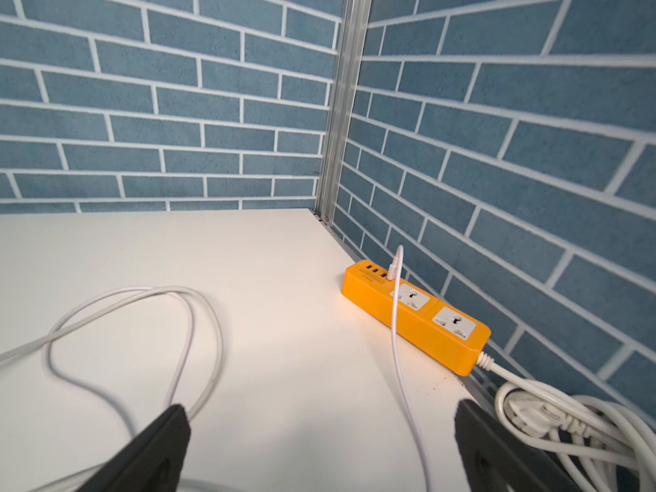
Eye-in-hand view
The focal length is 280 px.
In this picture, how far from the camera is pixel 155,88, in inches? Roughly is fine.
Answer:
15 inches
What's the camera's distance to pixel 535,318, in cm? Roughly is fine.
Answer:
27 centimetres
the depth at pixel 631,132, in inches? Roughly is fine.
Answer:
8 inches
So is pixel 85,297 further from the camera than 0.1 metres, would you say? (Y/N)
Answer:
Y
